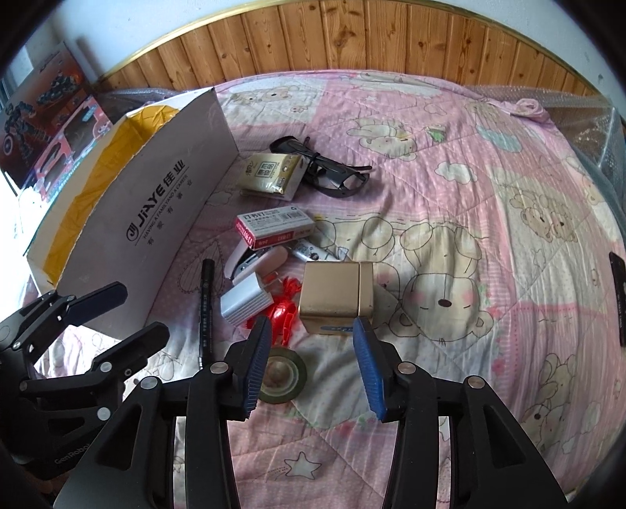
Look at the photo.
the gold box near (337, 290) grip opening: 5 cm
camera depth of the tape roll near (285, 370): 17 cm
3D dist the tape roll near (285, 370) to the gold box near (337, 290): 8 cm
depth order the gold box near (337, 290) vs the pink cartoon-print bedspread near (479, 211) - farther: the pink cartoon-print bedspread
